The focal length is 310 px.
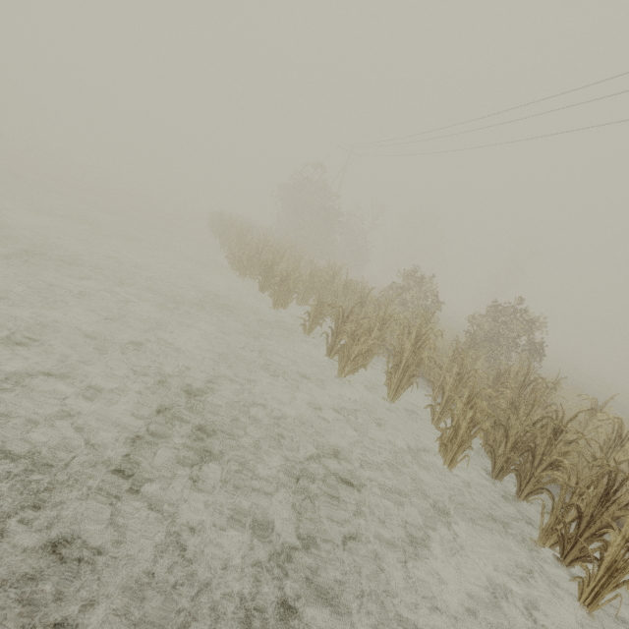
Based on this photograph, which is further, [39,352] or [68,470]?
[39,352]

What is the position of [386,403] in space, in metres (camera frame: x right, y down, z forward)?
(1.47, 1.81, 6.41)

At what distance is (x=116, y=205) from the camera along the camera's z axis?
19641 mm

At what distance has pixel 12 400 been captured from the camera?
10.2 feet

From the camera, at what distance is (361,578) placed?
9.04 feet

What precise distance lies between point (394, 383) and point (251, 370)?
2.83 metres

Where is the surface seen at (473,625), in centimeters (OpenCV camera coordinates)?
(138, 270, 273)

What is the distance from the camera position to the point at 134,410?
3631 mm

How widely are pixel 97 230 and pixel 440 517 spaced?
13.5m

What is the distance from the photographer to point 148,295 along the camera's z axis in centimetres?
726

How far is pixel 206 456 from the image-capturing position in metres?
3.39

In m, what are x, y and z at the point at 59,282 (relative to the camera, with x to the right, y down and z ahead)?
(-4.94, -0.62, 6.09)

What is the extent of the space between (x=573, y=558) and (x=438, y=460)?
1822 mm

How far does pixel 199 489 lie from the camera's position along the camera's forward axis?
297 centimetres

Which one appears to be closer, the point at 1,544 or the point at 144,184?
the point at 1,544

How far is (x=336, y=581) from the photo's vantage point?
104 inches

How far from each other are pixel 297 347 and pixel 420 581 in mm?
5250

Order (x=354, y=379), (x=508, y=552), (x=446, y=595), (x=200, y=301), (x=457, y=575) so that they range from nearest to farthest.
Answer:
(x=446, y=595), (x=457, y=575), (x=508, y=552), (x=354, y=379), (x=200, y=301)

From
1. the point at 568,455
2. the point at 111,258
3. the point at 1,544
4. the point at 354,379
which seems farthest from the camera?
the point at 111,258

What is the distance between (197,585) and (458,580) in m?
2.53

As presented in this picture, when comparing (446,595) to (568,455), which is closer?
(446,595)

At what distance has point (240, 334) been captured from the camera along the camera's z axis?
7.10 metres
